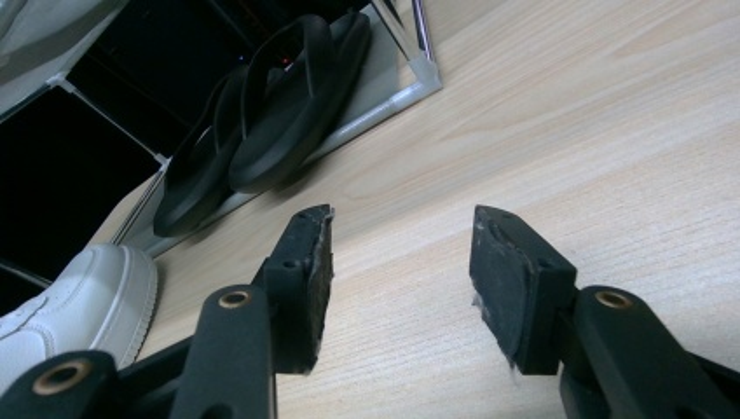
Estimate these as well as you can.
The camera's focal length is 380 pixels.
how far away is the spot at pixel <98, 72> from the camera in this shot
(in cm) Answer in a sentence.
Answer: Measured from the camera, the spot at pixel <98, 72> is 145.8 centimetres away.
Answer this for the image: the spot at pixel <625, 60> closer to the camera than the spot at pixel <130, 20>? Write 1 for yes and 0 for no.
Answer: 1
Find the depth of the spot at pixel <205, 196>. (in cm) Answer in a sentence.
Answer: In this image, the depth of the spot at pixel <205, 196> is roughly 31.1 centimetres.
